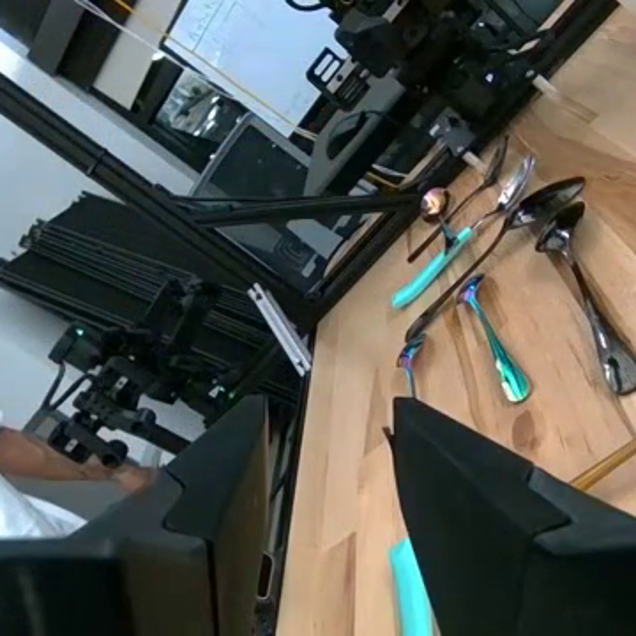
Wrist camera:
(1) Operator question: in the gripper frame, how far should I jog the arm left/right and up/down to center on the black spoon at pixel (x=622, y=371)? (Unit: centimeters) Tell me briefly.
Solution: Move 17.0cm right and 7.8cm down.
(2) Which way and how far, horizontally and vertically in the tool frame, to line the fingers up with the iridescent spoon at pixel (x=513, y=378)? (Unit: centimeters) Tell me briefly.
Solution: The gripper should go 14.0cm right and 11.4cm down.
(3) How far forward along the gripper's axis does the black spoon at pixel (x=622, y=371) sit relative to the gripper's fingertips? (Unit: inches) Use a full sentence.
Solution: The forward offset of the black spoon at pixel (x=622, y=371) from the gripper's fingertips along the tool axis is 7.0in.
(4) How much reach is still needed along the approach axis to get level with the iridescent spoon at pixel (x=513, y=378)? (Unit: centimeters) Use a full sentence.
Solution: Depth-wise, along the approach, the iridescent spoon at pixel (x=513, y=378) lies in front of the fingers by 24.2cm.
